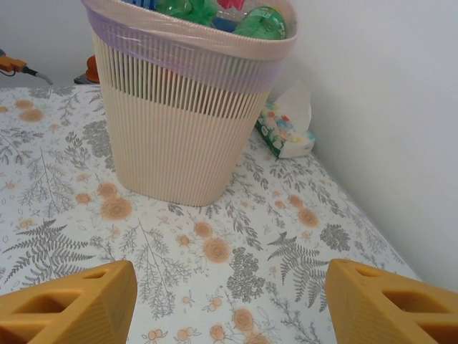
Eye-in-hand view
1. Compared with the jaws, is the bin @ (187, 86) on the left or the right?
Left, judging by the image.
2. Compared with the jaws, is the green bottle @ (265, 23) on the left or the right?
Right, judging by the image.
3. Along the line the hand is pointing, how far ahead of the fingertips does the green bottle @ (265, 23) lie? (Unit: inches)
Approximately 13.7 in.
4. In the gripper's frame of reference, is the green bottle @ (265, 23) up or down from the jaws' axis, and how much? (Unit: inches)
You'd move 3.3 in up.
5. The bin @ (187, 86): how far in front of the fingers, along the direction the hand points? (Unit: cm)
Still 25.1 cm.
